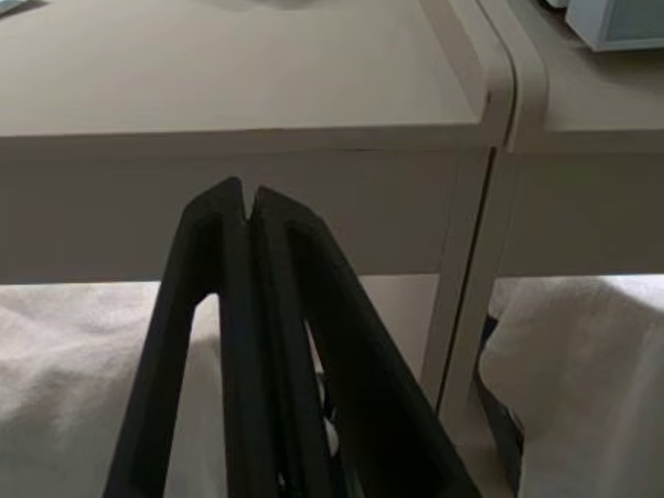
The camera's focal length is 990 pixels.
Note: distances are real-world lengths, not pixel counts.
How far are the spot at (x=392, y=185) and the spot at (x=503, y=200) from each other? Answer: About 2.5in.
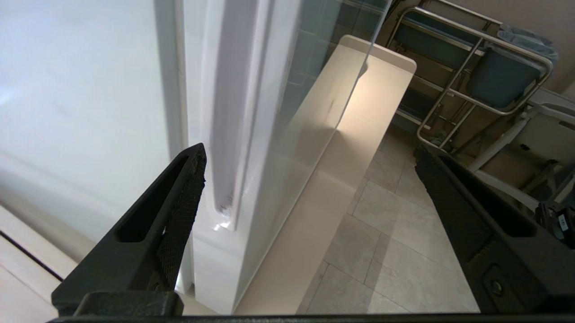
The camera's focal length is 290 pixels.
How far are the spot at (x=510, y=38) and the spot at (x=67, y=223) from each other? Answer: About 68.5in.
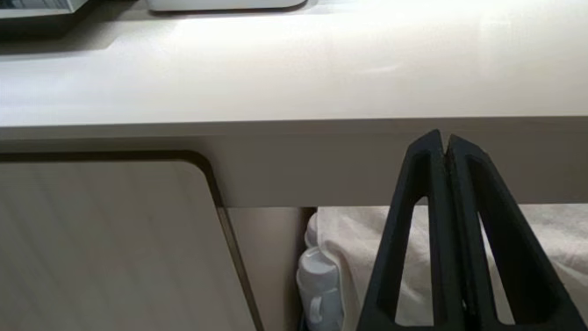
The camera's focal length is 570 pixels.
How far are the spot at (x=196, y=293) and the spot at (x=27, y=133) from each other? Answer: About 9.0in.
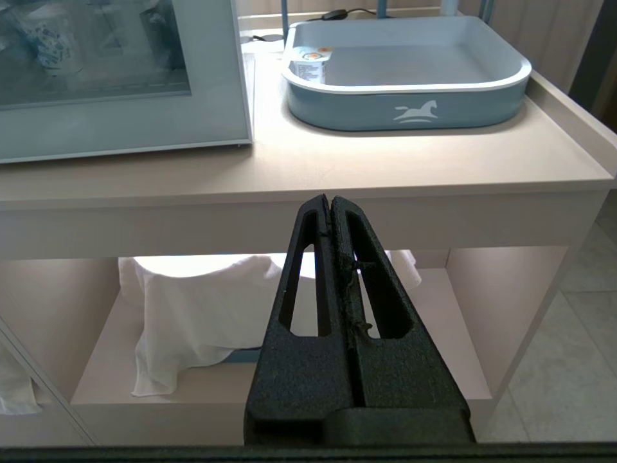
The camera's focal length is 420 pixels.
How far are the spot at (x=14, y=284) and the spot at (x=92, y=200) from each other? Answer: About 12.6in.
